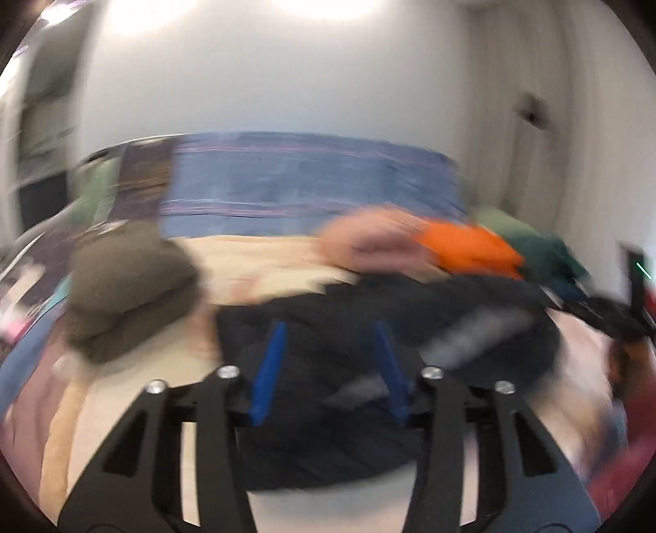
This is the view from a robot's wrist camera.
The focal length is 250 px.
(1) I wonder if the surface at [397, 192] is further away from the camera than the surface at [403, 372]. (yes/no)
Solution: yes
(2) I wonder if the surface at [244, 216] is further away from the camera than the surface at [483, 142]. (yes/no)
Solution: no
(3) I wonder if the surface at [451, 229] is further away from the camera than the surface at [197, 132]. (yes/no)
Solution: no
